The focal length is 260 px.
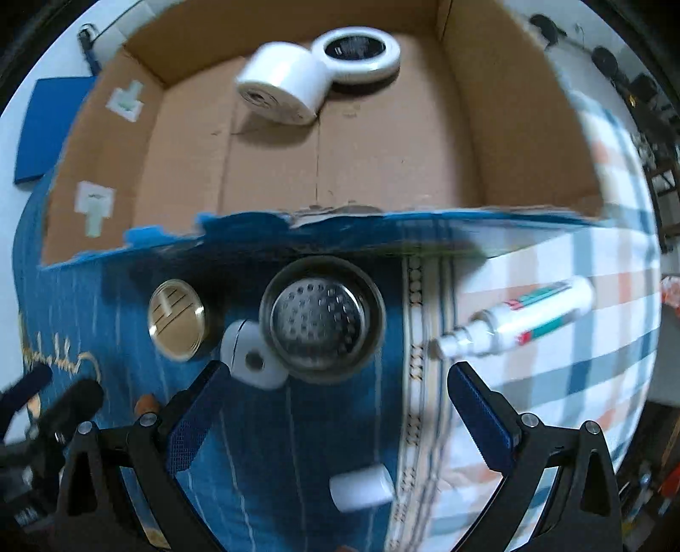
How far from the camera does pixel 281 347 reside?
13.6 centimetres

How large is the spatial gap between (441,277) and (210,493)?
325 mm

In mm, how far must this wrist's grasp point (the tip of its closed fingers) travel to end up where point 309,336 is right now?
20

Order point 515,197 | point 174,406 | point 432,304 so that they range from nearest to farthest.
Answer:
point 174,406 → point 515,197 → point 432,304

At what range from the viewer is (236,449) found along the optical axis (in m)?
0.195

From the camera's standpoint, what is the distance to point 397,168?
0.575 ft

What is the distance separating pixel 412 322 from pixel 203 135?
250mm

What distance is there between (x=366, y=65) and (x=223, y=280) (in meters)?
0.203

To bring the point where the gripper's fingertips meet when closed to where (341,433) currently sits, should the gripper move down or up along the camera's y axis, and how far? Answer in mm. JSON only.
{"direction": "down", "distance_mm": 79}

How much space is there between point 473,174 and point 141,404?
36.4 cm

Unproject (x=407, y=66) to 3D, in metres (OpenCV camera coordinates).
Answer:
(0.062, -0.200, 0.170)

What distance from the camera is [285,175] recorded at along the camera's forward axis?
0.615 ft

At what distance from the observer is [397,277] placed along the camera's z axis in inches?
6.96

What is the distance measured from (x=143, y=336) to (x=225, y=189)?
0.168 metres

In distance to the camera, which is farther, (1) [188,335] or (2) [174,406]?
(1) [188,335]

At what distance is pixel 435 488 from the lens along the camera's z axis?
169 mm

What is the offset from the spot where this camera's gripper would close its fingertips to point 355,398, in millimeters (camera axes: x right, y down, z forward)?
(11, 47, 52)

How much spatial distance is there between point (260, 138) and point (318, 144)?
5.4cm

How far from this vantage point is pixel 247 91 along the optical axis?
0.146 m

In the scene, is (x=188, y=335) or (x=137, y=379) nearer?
(x=188, y=335)

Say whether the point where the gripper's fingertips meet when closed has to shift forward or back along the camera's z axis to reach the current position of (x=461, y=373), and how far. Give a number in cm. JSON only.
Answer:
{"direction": "back", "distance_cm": 3.7}

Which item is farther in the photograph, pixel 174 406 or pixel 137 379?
pixel 137 379

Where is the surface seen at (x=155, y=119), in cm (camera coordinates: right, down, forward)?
(-21.8, -19.7, 20.6)

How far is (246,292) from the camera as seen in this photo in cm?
19.1

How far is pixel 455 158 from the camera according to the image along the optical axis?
0.553 ft

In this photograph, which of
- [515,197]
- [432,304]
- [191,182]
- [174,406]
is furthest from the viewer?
[191,182]

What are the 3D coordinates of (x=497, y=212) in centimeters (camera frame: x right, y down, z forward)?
(4.7, -2.1, 6.5)
